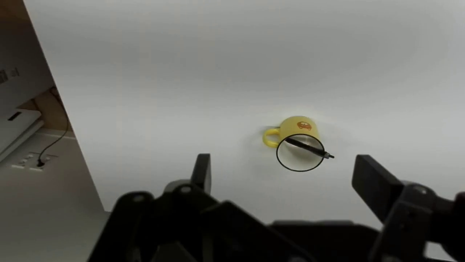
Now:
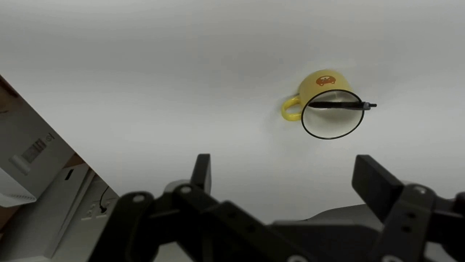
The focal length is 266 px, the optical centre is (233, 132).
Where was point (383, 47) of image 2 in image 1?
[351, 118]
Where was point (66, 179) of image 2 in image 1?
[9, 119]
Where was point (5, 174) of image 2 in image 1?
out of view
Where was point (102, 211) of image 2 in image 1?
[39, 165]
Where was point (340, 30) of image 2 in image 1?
[327, 93]
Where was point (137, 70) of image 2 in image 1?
[159, 57]
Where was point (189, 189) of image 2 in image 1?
on the gripper
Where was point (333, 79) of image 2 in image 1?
[310, 127]
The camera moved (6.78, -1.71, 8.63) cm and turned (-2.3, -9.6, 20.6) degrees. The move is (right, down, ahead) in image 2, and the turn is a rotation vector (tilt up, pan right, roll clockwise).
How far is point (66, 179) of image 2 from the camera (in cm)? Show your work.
Same point in image 1: (9, 119)
Lens distortion: small
Corrected for the turn = (9, 119) rotated by (2.3, 9.6, -20.6) degrees = (83, 174)
Shift in x = 83 - 66 = 17 px
Pixels from centre = 83 - 233 = -150 px
Depth = (focal length * move right - pixels from centre * move ahead) / shift = (266 * 6.78 - (-150) * 8.63) / 17 = (1803.48 - (-1294.5)) / 17 = 3097.98 / 17 = 182.2 cm
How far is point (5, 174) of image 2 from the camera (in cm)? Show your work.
Same point in image 1: out of view, so can't triangulate
Estimated depth ~ 116.6 cm
